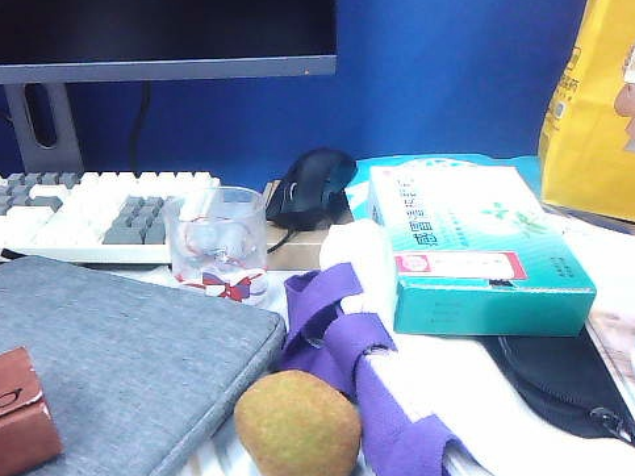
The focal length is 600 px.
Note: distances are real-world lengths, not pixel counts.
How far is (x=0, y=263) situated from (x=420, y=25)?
459 mm

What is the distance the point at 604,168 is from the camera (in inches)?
21.13

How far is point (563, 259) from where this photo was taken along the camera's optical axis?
0.341 metres

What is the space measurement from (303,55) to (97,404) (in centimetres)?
32.5

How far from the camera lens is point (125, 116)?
64.9cm

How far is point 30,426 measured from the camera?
271 mm

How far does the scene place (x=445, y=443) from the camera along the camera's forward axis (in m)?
0.255

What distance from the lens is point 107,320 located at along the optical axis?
0.397 m

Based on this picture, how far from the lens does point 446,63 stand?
0.624 metres

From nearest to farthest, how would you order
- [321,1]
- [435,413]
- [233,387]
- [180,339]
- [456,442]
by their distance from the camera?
[456,442]
[435,413]
[233,387]
[180,339]
[321,1]

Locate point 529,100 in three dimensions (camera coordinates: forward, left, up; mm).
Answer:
(638, -219, 142)

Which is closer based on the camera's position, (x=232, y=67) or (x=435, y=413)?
(x=435, y=413)

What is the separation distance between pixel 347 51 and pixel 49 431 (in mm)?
472

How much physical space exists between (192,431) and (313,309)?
4.38 inches

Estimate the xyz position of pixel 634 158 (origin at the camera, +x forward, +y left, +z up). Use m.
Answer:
(0.522, -0.267, 0.067)

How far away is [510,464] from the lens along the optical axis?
267 mm

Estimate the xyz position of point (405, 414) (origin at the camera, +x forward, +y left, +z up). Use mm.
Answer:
(291, -43, -87)

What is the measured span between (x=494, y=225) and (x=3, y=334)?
1.068ft

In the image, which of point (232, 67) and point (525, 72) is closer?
point (232, 67)

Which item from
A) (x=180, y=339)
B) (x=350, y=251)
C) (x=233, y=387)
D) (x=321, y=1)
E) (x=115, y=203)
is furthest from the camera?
(x=115, y=203)

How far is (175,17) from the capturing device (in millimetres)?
494

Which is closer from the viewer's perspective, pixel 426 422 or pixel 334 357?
pixel 426 422

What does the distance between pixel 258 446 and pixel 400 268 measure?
0.121m
